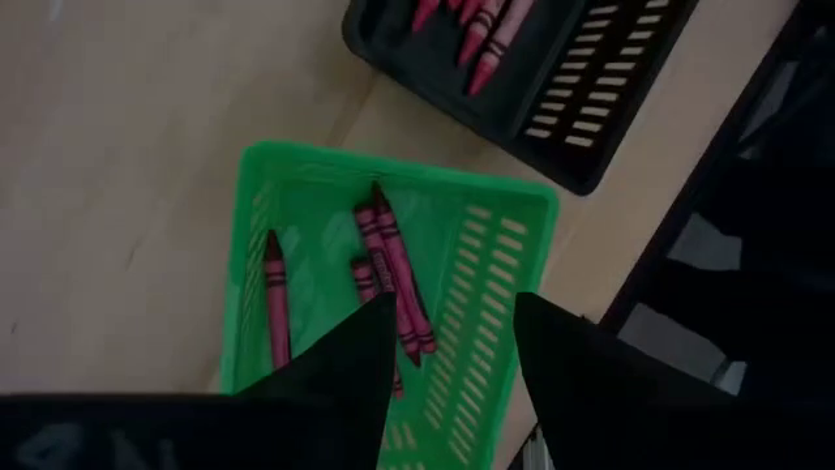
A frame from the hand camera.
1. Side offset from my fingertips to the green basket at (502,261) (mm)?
right: 25
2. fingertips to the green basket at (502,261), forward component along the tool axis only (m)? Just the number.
0.070
